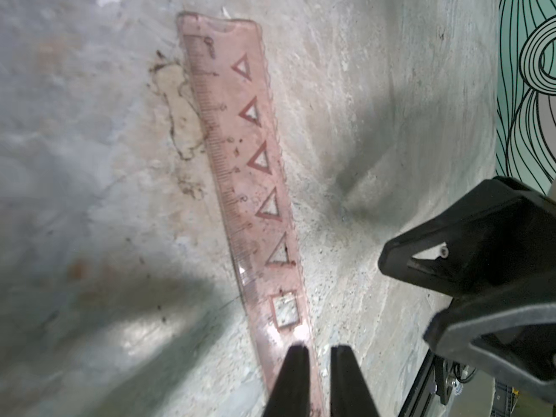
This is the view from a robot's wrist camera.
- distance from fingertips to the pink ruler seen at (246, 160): 3 in.
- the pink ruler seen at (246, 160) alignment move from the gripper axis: Left by 1 in and up by 2 in.
